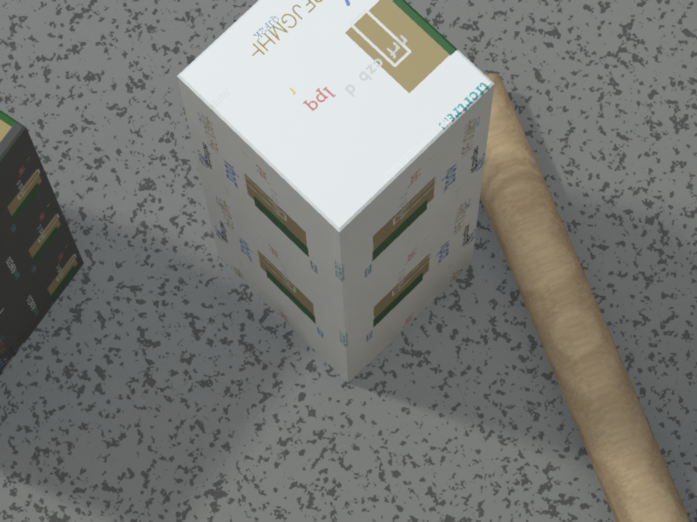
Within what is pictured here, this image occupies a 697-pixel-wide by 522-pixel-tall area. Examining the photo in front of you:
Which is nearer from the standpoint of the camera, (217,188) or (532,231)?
(217,188)

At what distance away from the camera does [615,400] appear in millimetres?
920

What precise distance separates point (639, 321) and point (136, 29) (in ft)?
0.736

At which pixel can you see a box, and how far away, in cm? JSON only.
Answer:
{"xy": [340, 164], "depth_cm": 75.7}

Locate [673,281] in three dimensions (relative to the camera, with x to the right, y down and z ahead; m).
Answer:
(0.122, 0.008, 0.958)

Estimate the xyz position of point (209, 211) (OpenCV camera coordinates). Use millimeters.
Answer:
(-49, -17, 902)

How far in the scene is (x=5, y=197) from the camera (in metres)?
0.829

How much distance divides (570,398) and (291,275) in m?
0.124

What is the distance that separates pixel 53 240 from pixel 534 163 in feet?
0.596

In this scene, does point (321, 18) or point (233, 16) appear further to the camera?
point (233, 16)

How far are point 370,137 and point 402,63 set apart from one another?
0.083 feet

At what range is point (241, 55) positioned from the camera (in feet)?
2.516

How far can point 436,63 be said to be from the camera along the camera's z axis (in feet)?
2.511

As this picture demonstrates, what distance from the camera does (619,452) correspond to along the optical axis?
91.5cm

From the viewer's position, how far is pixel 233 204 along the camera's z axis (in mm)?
856

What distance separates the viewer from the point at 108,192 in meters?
0.970

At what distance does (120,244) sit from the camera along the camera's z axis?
0.964 metres

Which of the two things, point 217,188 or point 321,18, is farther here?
point 217,188
